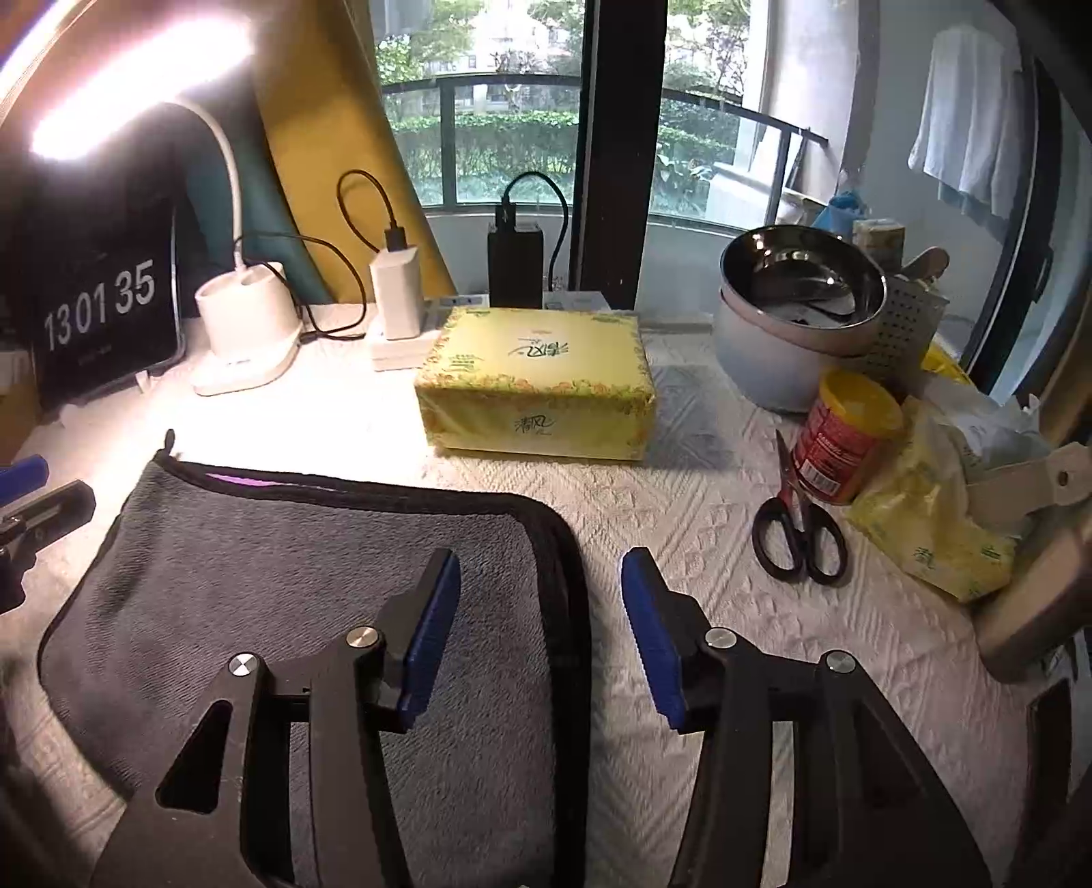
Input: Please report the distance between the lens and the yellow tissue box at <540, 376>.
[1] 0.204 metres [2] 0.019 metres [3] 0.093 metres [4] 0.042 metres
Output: 1
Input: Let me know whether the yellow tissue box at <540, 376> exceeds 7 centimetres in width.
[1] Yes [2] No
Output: 1
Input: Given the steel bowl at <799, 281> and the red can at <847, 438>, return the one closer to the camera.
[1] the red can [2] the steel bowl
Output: 1
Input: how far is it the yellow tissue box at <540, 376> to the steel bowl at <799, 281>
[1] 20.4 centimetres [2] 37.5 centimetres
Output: 1
